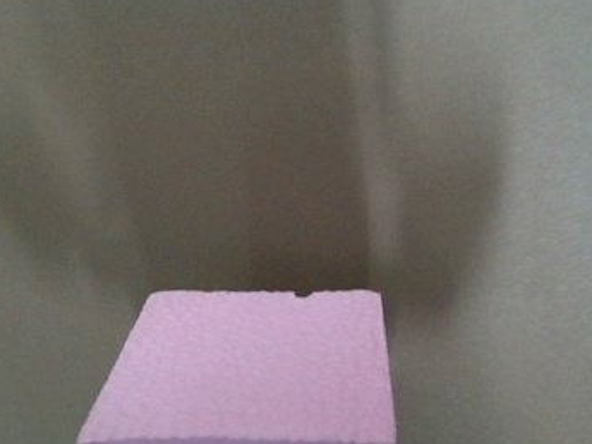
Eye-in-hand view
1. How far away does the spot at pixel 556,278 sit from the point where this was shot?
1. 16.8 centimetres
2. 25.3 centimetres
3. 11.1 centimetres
1
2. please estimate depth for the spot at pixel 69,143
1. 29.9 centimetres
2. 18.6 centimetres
2
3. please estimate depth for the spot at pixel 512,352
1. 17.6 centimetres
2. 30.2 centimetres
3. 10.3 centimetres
1
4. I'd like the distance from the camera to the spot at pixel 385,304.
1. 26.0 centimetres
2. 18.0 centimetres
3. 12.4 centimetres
2
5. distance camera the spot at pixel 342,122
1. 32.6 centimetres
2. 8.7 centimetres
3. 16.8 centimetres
3
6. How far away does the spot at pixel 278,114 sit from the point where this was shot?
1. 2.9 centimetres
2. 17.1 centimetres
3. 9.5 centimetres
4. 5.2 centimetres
2
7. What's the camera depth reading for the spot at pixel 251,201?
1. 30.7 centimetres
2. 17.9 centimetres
2
